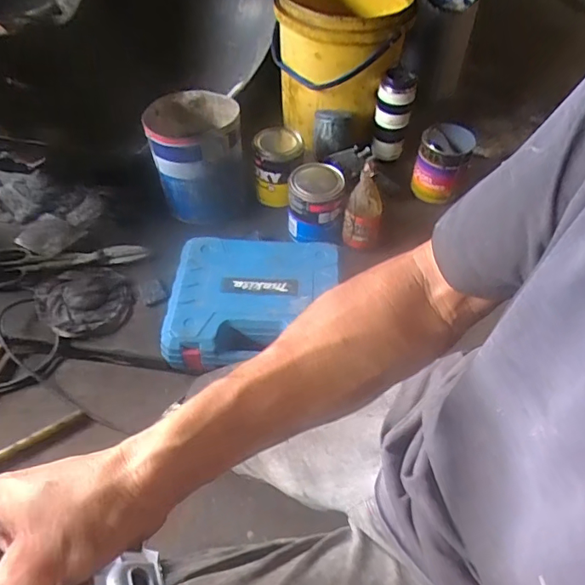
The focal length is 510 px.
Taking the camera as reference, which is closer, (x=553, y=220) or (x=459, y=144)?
(x=553, y=220)

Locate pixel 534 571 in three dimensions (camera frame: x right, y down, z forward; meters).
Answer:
(0.133, 0.153, 0.278)

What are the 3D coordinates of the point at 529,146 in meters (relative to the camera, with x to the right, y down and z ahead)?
(0.136, -0.084, 0.290)

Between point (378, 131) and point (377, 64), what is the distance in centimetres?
12.9

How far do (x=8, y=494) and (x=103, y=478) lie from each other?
44 mm

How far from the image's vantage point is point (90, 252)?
0.92 meters

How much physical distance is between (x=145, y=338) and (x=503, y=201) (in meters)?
0.66

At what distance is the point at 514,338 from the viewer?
298mm

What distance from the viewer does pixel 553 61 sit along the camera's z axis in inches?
50.24

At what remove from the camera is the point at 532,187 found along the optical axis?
0.893 feet

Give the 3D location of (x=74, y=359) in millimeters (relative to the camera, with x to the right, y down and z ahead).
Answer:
(-341, 104, 792)

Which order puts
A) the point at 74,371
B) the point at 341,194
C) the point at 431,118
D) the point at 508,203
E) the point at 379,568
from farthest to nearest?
the point at 431,118
the point at 341,194
the point at 74,371
the point at 379,568
the point at 508,203

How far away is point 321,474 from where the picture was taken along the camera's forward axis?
503 millimetres

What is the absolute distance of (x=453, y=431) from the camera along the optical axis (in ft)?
1.29

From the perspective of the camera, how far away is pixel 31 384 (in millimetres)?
763

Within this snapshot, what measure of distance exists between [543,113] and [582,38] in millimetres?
189

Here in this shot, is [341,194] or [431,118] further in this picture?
[431,118]

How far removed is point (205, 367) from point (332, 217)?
1.170 ft

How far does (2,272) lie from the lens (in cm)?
89.4

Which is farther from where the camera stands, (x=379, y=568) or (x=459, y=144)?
(x=459, y=144)

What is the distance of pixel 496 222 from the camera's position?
0.961 feet

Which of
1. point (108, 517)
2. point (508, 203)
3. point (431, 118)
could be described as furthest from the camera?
point (431, 118)

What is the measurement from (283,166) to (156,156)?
22.9 centimetres
